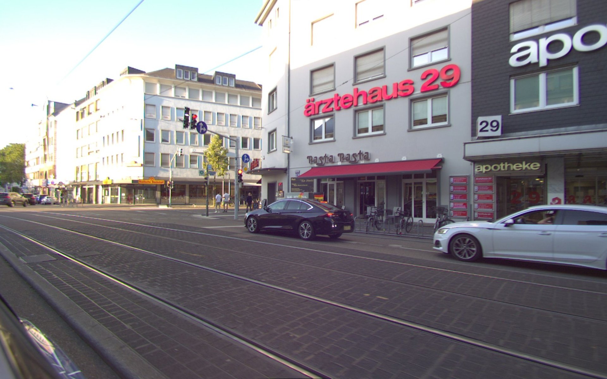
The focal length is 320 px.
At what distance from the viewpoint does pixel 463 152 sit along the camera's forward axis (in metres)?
14.5

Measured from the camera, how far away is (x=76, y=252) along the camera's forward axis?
7.66m

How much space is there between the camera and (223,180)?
4497 centimetres

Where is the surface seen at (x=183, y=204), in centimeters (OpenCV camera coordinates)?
(-1561, 208, 4271)

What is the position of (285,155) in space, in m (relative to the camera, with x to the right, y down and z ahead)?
(-0.94, -2.23, 21.92)

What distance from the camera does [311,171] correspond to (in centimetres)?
1951

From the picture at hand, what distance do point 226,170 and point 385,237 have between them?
102 feet

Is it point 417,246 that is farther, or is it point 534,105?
point 534,105

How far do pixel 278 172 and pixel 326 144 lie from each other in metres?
4.84

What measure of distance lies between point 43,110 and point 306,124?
251ft

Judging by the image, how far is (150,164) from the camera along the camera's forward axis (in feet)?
135

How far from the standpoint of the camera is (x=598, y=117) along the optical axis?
11.5 metres

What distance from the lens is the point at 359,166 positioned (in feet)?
58.0

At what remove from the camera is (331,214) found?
1042 cm

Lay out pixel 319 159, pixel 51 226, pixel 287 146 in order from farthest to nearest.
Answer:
pixel 287 146, pixel 319 159, pixel 51 226

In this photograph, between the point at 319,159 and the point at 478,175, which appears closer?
the point at 478,175

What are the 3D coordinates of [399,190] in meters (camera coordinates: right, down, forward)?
(5.26, 0.11, 16.47)

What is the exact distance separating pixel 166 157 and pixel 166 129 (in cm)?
360

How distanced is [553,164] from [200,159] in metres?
39.4

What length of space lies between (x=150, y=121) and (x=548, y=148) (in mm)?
41812

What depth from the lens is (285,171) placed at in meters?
21.8

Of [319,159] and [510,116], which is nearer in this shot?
[510,116]

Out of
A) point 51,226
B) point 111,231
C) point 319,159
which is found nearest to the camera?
point 111,231
